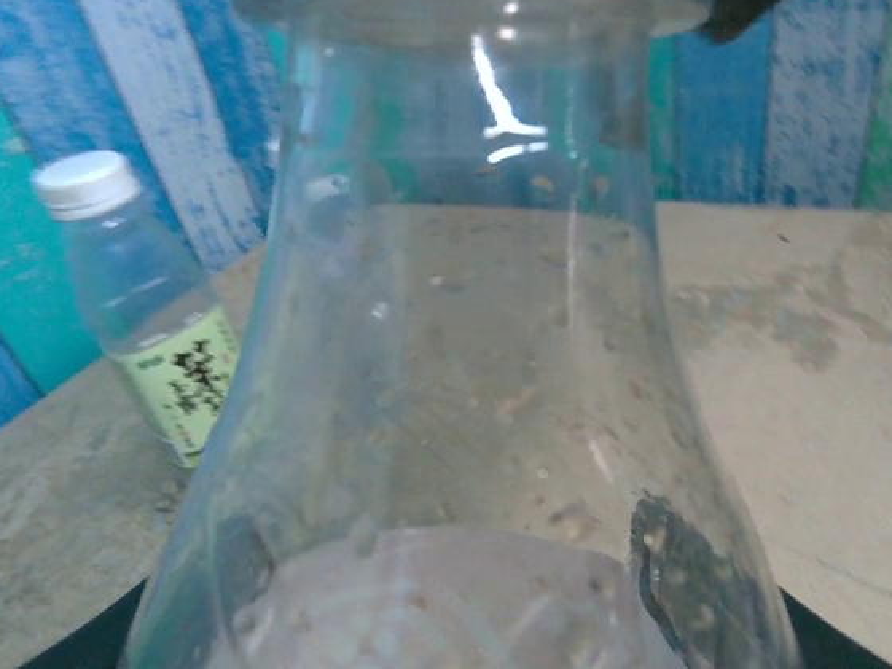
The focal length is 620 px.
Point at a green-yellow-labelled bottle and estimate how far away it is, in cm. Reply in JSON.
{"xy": [160, 328], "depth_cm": 30.9}
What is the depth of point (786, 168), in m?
0.586
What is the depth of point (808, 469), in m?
0.318
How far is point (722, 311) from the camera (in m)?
0.440
